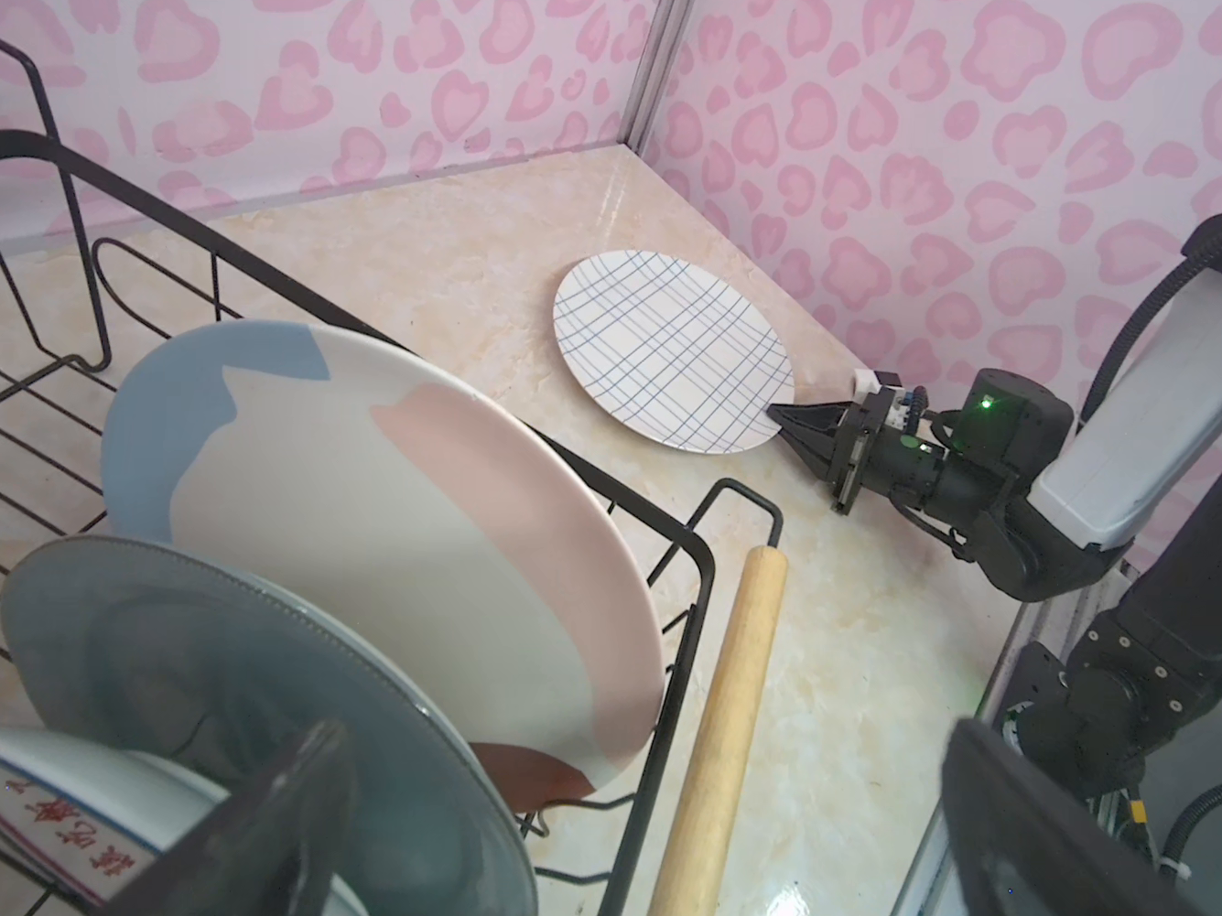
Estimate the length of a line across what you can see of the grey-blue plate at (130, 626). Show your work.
True size ≈ 19.6 cm
Edges: (22, 562), (536, 897)
Apparent size = sqrt((536 - 22)^2 + (897 - 562)^2) = 614 px
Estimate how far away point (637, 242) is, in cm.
73.2
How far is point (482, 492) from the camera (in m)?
0.219
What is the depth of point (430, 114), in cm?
66.3
